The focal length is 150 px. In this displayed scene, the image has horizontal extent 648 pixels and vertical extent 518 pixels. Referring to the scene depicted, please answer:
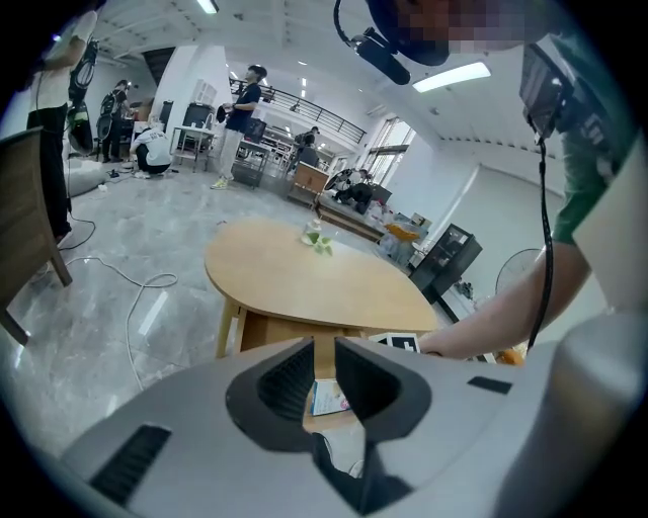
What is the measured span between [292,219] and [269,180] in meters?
1.42

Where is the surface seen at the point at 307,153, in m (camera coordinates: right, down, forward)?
(-0.294, -2.193, 2.768)

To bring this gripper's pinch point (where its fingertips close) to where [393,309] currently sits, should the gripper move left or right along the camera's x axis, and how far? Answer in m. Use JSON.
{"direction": "right", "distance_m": 0.254}

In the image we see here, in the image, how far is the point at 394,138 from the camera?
4555mm

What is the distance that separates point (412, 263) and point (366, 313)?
307.2 centimetres

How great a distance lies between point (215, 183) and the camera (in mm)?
2073

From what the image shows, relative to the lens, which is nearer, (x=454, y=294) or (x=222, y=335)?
(x=222, y=335)

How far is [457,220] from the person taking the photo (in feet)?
7.80

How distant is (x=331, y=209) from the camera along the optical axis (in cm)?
305.5

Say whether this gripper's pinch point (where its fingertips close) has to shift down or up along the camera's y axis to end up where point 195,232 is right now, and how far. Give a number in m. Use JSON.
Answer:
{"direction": "up", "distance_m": 0.279}

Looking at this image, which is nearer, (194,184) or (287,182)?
(194,184)

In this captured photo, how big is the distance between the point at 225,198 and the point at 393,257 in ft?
10.05

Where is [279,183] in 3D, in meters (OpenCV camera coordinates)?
(-0.872, -1.595, 2.951)

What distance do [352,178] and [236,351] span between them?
165.88 inches

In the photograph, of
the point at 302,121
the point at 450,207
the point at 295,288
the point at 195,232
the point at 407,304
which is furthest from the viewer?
the point at 302,121

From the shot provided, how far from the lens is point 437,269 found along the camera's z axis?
67.91 inches

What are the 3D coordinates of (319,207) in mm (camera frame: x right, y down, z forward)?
(-45, -1067, 3052)

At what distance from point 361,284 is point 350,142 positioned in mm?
7200

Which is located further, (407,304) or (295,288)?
(407,304)

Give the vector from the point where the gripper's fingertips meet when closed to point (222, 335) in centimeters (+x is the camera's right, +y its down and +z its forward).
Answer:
(-34.5, 20.5, 32.5)

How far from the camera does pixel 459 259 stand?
5.038ft

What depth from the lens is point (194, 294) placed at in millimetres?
668

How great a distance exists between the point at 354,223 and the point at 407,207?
1495 mm

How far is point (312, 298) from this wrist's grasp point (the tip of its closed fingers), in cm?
28.3

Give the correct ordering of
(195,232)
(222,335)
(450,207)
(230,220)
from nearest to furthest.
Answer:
(222,335)
(195,232)
(230,220)
(450,207)

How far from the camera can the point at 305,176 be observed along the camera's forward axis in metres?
2.60

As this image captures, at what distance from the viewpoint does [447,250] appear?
1652 millimetres
